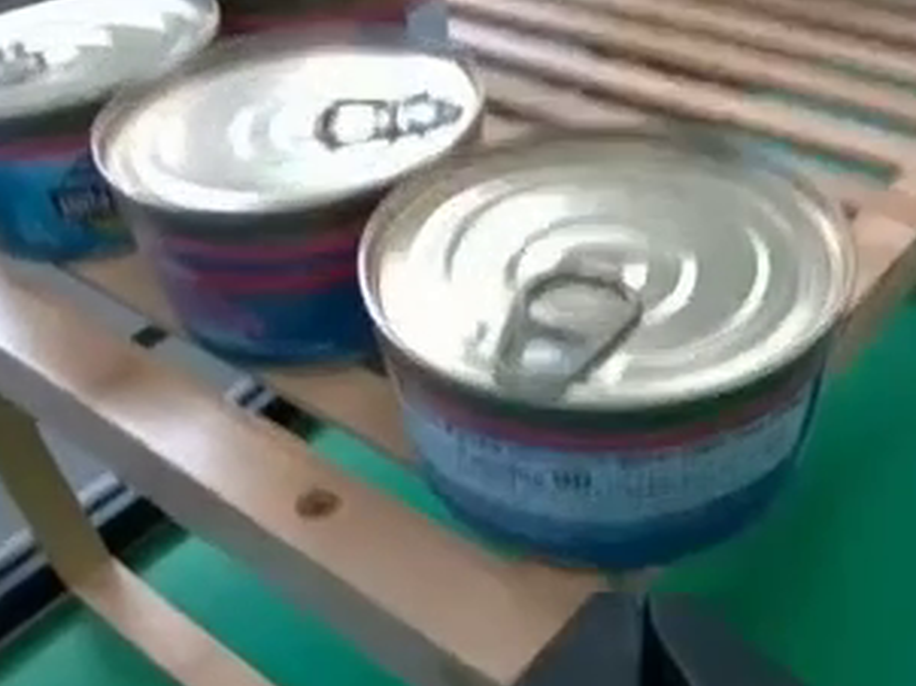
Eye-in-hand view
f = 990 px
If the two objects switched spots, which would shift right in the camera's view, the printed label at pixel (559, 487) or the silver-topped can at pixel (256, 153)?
the silver-topped can
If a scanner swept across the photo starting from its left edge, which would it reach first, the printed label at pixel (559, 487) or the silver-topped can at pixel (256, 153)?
the silver-topped can
